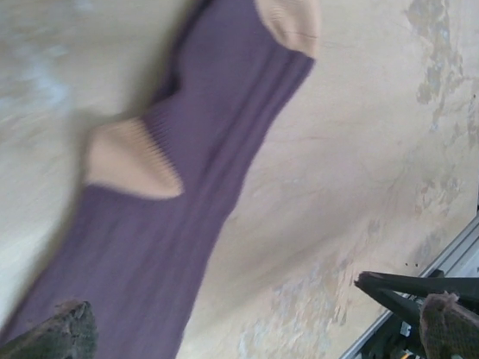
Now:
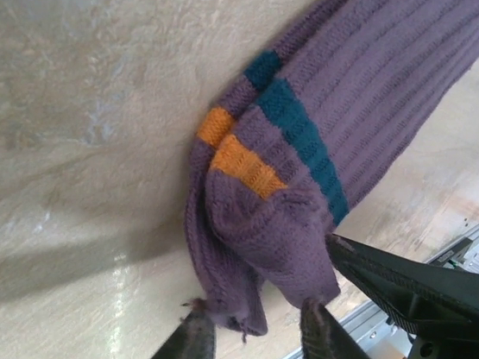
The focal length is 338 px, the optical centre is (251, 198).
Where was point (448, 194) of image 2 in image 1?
[340, 272]
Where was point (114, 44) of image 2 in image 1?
out of view
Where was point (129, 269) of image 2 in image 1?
out of view
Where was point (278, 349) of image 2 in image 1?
out of view
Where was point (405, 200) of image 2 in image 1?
[267, 313]
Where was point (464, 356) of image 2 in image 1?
out of view
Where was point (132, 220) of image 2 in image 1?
out of view
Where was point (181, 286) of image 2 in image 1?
out of view
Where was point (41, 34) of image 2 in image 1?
out of view
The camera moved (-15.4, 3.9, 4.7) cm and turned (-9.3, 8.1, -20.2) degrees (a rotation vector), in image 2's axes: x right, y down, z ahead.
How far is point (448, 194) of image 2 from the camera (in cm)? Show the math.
Same point in image 1: (340, 272)
Lens distortion: small
With the camera's turn undone = (340, 272) rotated by (9.3, -8.1, 20.2) degrees = (270, 233)
Shift in x = 270 - 448 = -178 px
Pixels from centre = 270 - 251 = 19 px
Depth = (focal length × move right - pixels from centre × move ahead) / shift = (338 × (-15.4) - 19 × 4.7) / (-178) = (-5205.2 - 89.3) / (-178) = -5294.5 / (-178) = 29.7 cm
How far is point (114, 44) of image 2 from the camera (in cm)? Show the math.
Same point in image 1: out of view, so can't triangulate
Depth ≈ 6.6 cm
